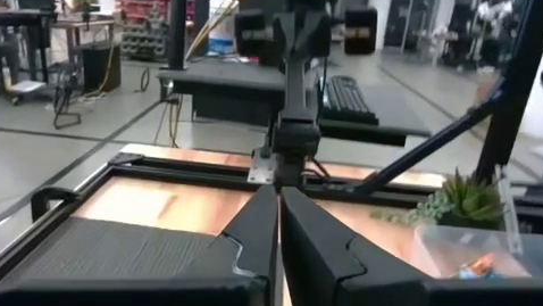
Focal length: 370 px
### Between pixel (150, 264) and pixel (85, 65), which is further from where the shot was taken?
pixel (85, 65)

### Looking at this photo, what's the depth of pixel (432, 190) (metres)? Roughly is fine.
0.8

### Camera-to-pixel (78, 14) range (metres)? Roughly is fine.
3.9

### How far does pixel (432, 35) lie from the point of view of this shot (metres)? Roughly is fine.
4.8

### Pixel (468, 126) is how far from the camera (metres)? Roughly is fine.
0.7

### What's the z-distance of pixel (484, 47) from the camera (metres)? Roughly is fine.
4.8

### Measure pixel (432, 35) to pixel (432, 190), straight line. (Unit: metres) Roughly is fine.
4.6

